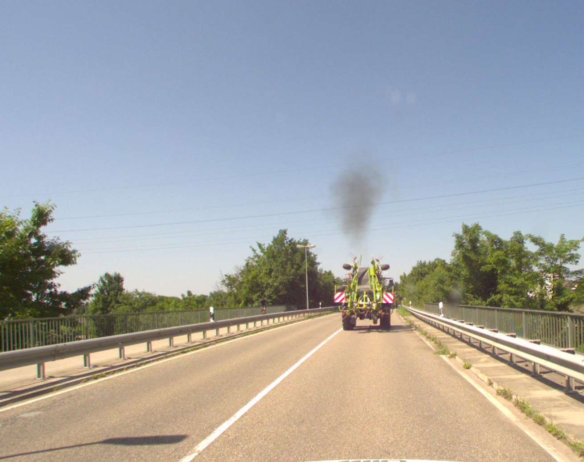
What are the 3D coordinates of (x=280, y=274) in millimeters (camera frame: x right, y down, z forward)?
(-985, 5068, 51502)

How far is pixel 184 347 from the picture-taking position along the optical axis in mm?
14425

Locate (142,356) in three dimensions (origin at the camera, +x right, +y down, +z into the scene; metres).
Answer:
(-4.05, 3.47, 12.55)

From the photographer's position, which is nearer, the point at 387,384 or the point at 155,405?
the point at 155,405

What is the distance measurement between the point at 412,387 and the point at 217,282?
48178 mm

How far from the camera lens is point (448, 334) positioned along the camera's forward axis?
15366mm

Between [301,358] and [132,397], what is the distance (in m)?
4.55

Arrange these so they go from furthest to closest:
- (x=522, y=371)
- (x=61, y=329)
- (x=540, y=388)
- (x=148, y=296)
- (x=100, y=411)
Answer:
1. (x=148, y=296)
2. (x=61, y=329)
3. (x=522, y=371)
4. (x=100, y=411)
5. (x=540, y=388)

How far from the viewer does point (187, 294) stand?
5898 cm

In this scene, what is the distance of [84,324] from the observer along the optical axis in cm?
1710

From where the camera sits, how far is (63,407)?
23.2ft

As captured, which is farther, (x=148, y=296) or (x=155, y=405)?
(x=148, y=296)

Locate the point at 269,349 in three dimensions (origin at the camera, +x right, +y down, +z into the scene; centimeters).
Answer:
(-65, 364, 1351)

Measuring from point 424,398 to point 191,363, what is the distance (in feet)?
22.5

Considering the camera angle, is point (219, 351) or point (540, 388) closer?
point (540, 388)

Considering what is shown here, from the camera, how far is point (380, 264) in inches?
739

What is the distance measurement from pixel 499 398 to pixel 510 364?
2.67m

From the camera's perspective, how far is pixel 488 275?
24.1 metres

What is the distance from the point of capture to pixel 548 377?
21.5 feet

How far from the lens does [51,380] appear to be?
9.12m

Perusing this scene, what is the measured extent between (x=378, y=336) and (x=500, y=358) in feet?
26.2

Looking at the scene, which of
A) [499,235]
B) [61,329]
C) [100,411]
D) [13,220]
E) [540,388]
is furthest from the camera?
[499,235]

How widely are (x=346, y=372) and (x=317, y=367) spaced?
0.98 meters
